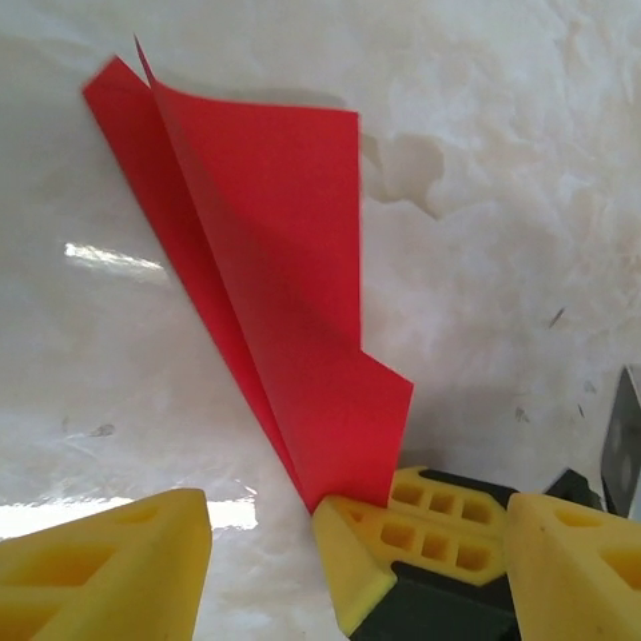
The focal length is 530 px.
Input: How much more forward travel do the fingers need to be level with the red paper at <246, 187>?
Output: 0.089 meters.
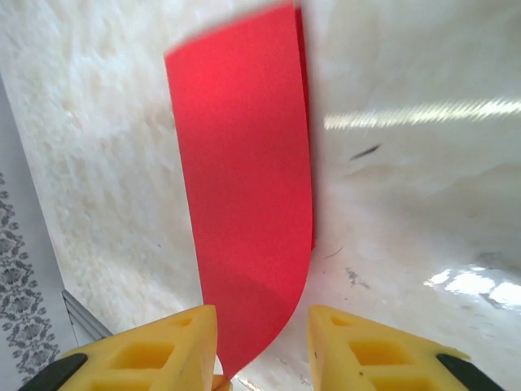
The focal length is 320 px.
Input: How much more forward travel do the fingers need to be level with the red paper at <238, 85>?
Output: 0.093 meters.
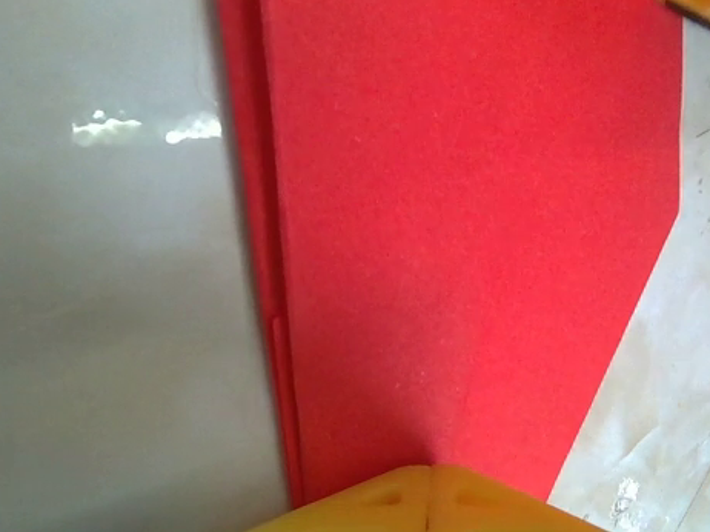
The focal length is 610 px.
Input: How much more forward travel do the fingers need to be level with the red paper sheet at <474, 82>?
Output: 0.020 meters.
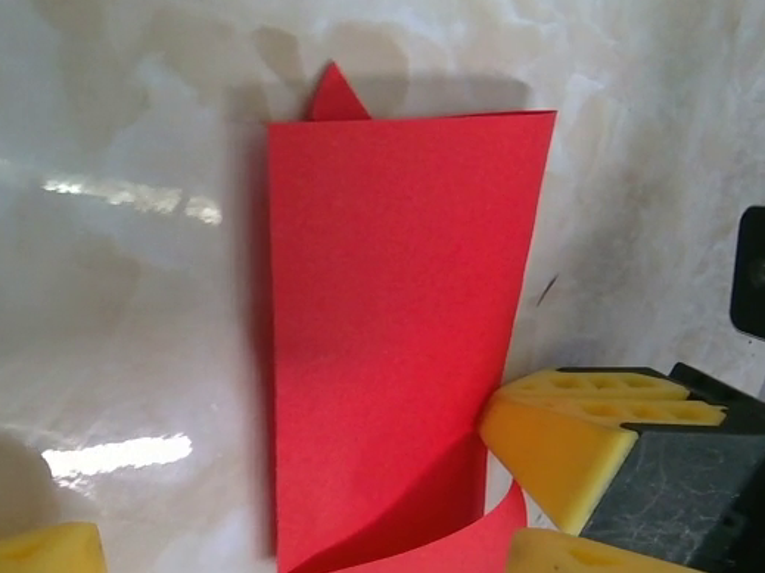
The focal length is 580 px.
Input: How much more forward travel do the fingers need to be level with the red paper at <404, 218>?
Output: 0.055 meters.
